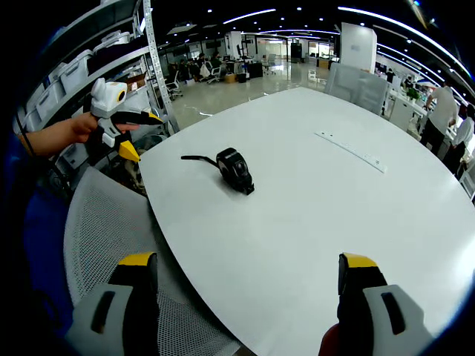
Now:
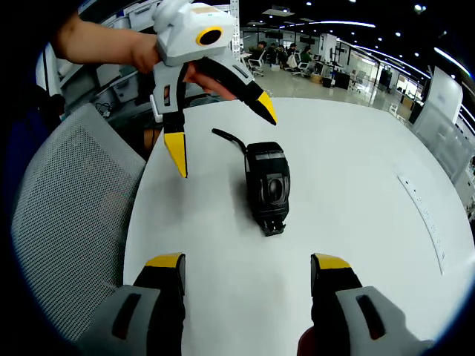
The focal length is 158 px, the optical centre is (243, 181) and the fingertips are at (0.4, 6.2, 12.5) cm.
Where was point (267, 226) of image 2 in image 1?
[245, 190]
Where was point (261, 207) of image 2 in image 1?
[238, 180]
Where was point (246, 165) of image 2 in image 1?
[220, 166]
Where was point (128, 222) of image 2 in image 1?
[160, 230]
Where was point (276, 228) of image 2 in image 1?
[250, 188]
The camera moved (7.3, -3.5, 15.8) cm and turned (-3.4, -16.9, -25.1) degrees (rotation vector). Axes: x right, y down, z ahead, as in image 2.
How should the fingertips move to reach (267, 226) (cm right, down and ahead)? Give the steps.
Match in image 1: (245, 190)
Lens distortion: too large to triangulate
Depth by eye ≈ 18.6 cm
Right of the camera ≈ 2.9 cm
Down from the camera ≈ 5.5 cm
Offset = (right, down, depth) - fingertips = (2.9, 5.5, 18.6) - (0.4, 6.2, 12.5) = (2.5, -0.7, 6.1) cm
Between the fingers? no
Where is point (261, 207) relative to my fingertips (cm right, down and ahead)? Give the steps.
Match in image 1: (238, 180)
Lens distortion: small
Without the rotation = (238, 180) rotated by (3.4, 16.9, 25.1) degrees = (287, 179)
Parallax in y = 179 - 207 = -28 px
Pixels from centre = 179 - 181 = -2 px
Depth = (focal length · move down - pixels from centre · move ahead) / parallax = (158 · (-3.5) - (-2) · 15.8) / (-28) = (-553 - (-31.6)) / (-28) = -521.4 / (-28) = 18.6 cm
Right of the camera = (x - centre x) · depth / focal length = (261 - 243) · 18.6 / 158 = 2.1 cm
Down from the camera = (y - centre y) · depth / focal length = (207 - 181) · 18.6 / 158 = 3.1 cm
Offset = (right, down, depth) - fingertips = (2.1, 3.1, 18.6) - (0.4, 6.2, 12.5) = (1.7, -3.1, 6.1) cm
Between the fingers? no
